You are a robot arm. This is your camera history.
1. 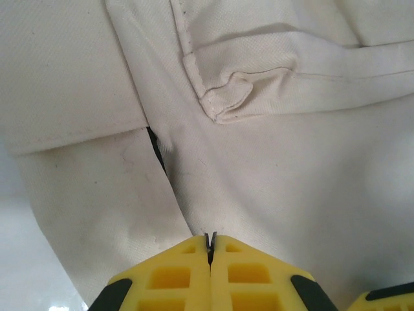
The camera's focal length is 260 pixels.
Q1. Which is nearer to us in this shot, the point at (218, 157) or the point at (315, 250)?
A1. The point at (218, 157) is closer to the camera.

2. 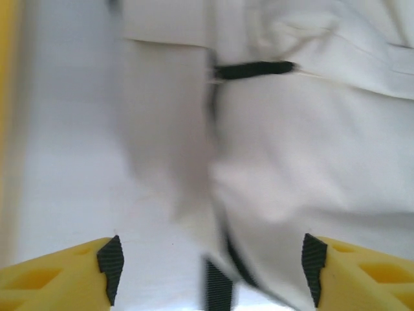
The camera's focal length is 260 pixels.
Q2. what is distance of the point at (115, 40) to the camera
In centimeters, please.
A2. 16.2 centimetres, roughly.

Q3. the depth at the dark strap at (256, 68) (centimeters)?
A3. That's 17.5 centimetres.

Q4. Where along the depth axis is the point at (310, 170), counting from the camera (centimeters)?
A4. I'd say 18.0 centimetres.

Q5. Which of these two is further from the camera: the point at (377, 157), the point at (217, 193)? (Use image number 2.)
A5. The point at (377, 157) is further.

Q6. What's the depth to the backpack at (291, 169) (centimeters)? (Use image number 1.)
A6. I'd say 14.3 centimetres.

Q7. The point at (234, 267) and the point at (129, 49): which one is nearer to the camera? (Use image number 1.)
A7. The point at (234, 267) is in front.

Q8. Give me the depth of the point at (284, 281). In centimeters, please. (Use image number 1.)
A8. Close to 6.1 centimetres.

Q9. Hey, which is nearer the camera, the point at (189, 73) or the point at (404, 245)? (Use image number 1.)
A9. The point at (189, 73) is in front.

